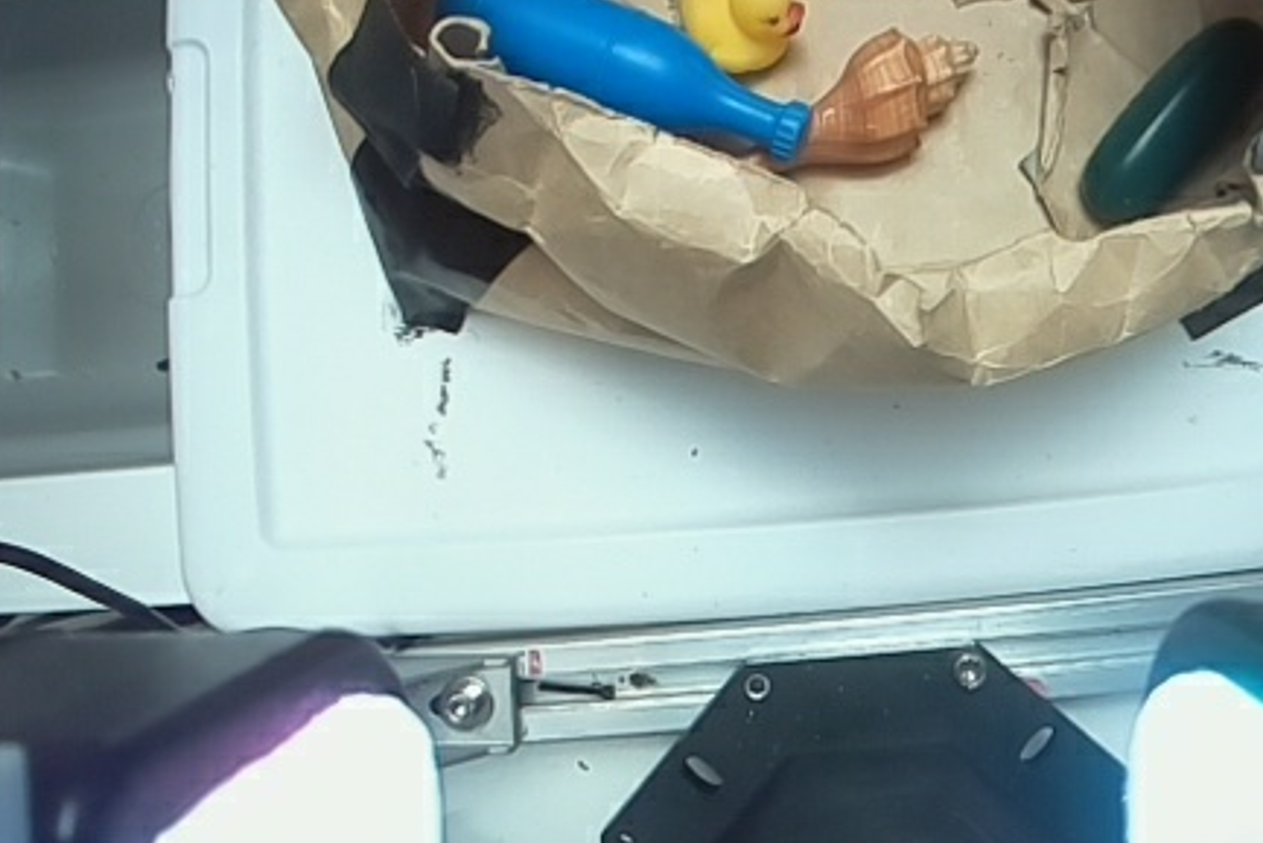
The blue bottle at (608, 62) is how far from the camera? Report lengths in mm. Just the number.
274
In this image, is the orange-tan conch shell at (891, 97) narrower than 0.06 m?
Yes.
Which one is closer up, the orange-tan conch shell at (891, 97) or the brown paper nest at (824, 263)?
brown paper nest
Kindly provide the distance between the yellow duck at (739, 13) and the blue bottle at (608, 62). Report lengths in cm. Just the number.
4.3
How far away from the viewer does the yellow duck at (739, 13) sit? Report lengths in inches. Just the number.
11.2
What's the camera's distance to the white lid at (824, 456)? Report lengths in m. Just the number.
0.289
